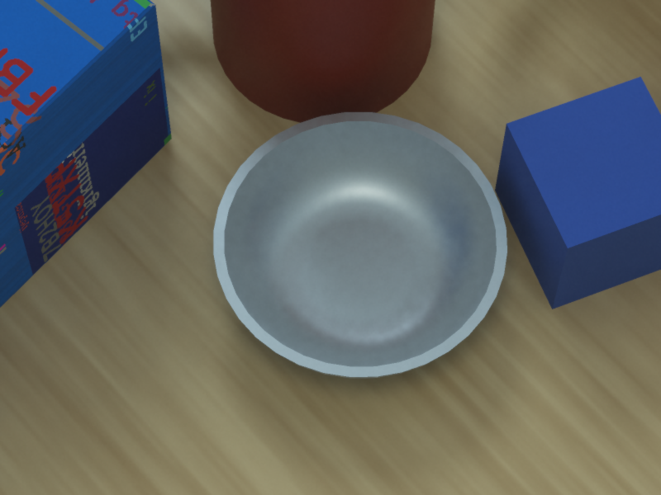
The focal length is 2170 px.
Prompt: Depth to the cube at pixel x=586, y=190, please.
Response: about 23.3 inches

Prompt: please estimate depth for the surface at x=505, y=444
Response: about 23.7 inches

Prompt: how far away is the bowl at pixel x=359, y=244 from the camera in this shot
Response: about 24.6 inches

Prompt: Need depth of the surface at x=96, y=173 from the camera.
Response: about 24.1 inches

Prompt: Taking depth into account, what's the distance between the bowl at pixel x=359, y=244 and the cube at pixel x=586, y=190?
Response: about 2.8 inches

